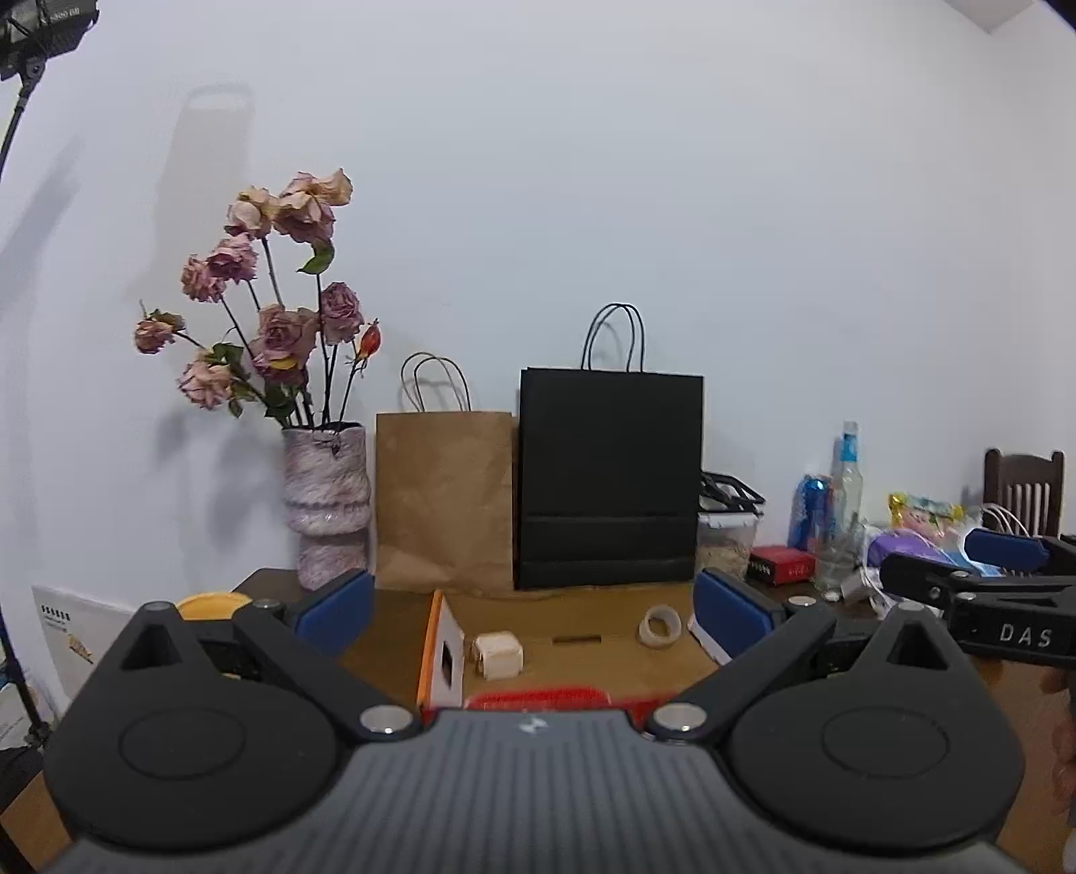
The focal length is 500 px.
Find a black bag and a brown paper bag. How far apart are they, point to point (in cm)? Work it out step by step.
Black bag: at (610, 444), depth ≈ 67.3 cm
Brown paper bag: at (442, 502), depth ≈ 70.8 cm
Difference across the image ≈ 24.8 cm
Depth difference = 70.8 − 67.3 = 3.5 cm
Distance = √(difference across the image² + depth difference²) = √(24.8² + 3.5²) = 25.0 cm
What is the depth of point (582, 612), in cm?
56.9
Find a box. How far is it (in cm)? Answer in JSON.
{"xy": [584, 653], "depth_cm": 54.0}
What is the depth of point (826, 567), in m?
0.693
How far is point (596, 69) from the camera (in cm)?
70.6
